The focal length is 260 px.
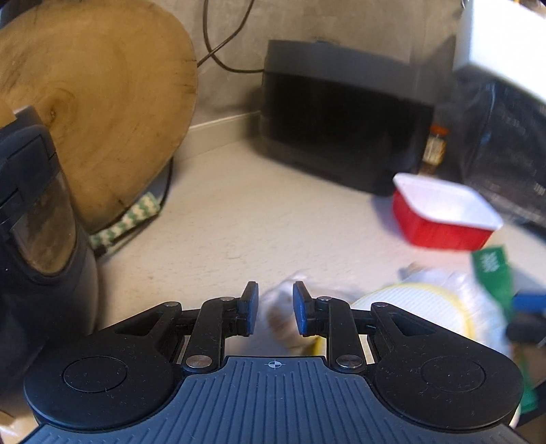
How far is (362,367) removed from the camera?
5.5cm

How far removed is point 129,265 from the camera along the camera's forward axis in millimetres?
243

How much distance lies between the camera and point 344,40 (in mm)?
526

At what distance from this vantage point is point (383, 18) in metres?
0.431

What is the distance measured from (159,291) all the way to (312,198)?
24.8 centimetres

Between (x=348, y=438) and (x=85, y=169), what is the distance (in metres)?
0.328

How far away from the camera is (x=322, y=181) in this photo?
0.425 m

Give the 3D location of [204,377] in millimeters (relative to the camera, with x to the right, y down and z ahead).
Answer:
(-17, 37, 51)

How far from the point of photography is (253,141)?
56.4 centimetres

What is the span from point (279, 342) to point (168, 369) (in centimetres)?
15.4

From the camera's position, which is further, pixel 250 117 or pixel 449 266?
pixel 250 117

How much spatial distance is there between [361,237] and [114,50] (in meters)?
0.397

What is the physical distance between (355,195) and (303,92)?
0.610ft

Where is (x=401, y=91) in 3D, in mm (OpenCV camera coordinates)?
(186, -198, 304)

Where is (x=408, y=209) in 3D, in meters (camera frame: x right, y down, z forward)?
(0.168, -0.019, 0.291)

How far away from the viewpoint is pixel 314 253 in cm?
28.1

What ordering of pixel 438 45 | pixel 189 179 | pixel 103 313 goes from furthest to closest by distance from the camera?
pixel 438 45 → pixel 189 179 → pixel 103 313

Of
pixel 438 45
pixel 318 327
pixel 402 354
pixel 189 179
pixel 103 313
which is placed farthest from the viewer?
pixel 438 45

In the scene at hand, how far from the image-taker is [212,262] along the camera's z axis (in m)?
0.260

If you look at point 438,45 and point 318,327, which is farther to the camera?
point 438,45

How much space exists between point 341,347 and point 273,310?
0.158 meters

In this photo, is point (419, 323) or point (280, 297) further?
point (280, 297)

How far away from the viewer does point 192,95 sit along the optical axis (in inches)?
11.53
